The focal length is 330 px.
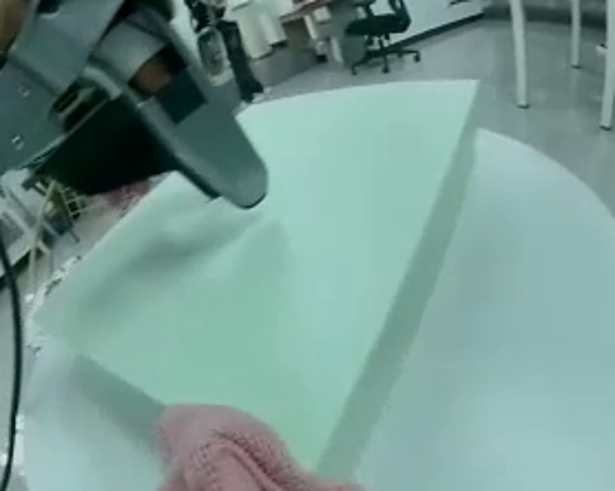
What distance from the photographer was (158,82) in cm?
13.1

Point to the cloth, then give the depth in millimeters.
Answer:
(235, 478), 84 millimeters

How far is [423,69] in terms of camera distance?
2.820m

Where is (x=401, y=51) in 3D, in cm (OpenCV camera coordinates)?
(91.4, -185.5, 316.6)

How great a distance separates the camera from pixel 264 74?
4.007 m

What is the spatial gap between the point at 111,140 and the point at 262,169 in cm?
8.8

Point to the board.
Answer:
(313, 244)

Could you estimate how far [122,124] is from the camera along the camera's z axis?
16.8cm

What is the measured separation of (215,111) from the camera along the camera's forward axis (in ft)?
0.471

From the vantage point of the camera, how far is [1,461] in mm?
881

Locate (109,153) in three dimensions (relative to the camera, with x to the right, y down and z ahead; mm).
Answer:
(-110, -58, 175)

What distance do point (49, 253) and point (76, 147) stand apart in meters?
3.219

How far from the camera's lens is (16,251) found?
2481mm

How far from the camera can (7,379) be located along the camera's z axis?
132.1 centimetres

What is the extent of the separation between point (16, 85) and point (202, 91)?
75 mm
